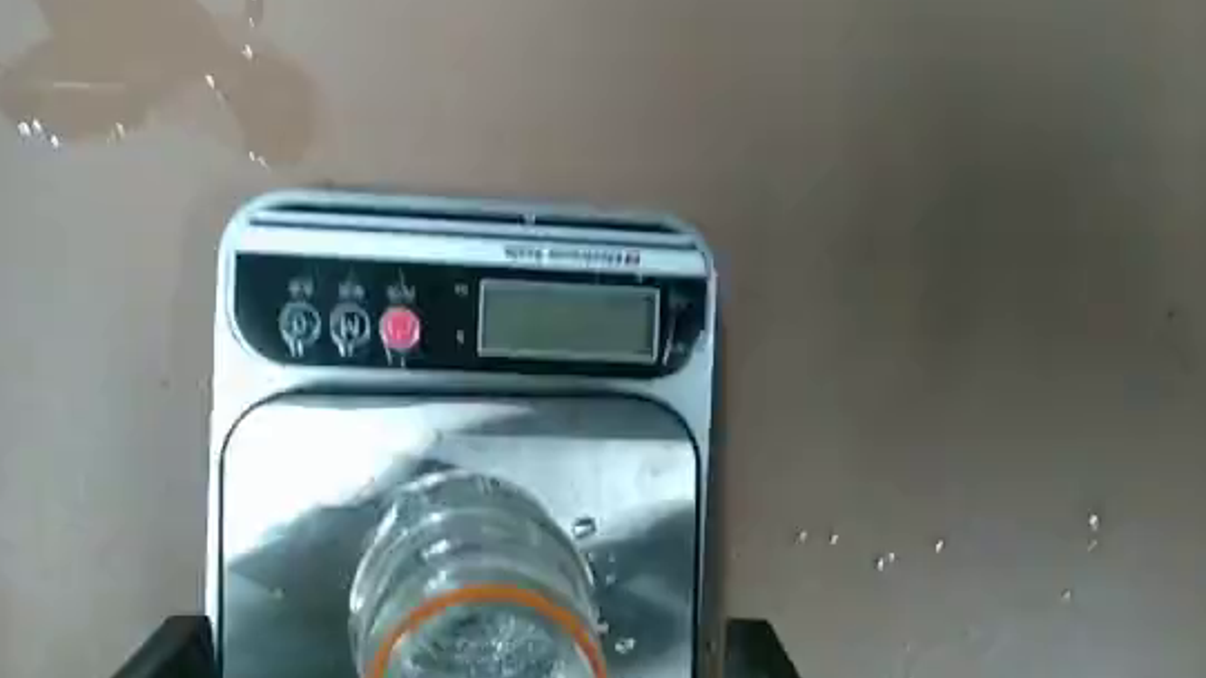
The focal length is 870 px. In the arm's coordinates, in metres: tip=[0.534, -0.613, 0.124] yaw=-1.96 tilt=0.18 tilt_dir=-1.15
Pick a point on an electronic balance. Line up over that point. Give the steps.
Electronic balance: at (467, 342)
Where the gripper would land: (468, 591)
Error right in the picture ≈ 0.004 m
Error up in the picture ≈ 0.054 m
Picture right, in the arm's axes = (cos(yaw), sin(yaw)) = (cos(-1.96), sin(-1.96)) = (-0.379, -0.925)
Picture up, in the arm's axes = (-sin(yaw), cos(yaw)) = (0.925, -0.379)
Move = error right × picture right + error up × picture up = 0.004 × (-0.379, -0.925) + 0.054 × (0.925, -0.379) = (0.048, -0.024) m
Goal = tip + move = (0.534, -0.613) + (0.048, -0.024) = (0.582, -0.637) m
Distance to move = √(0.048² + (-0.024)²) = 0.054 m
Lined up before the move (within 0.02 m)? 0.054 ≥ 0.02, so no
